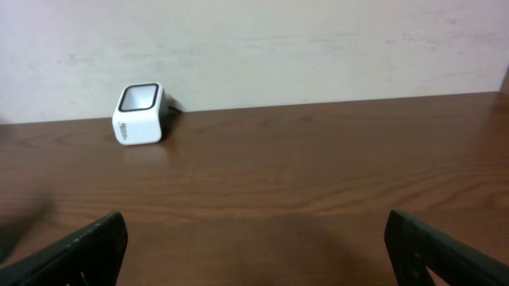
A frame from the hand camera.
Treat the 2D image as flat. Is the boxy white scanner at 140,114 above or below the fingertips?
The boxy white scanner at 140,114 appears above the fingertips in the 2D image.
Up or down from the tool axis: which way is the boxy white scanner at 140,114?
Shift down.
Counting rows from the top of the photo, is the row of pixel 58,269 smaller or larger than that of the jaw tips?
The row number is larger for pixel 58,269.
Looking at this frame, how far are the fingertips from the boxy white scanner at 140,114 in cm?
Estimated at 44.8 cm.
